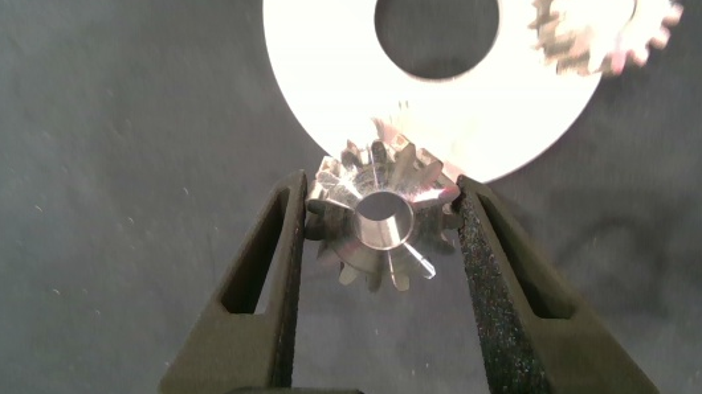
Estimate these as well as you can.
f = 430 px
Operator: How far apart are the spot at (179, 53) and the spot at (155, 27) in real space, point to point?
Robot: It comes to 1.4 cm.
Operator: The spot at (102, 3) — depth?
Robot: About 17.7 cm.
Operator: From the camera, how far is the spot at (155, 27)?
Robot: About 17.9 cm.
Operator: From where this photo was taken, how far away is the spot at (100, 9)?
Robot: 17.8 cm or so.
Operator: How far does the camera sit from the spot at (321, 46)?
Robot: Close to 17.3 cm.
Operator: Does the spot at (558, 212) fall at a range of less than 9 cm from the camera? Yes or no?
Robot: No
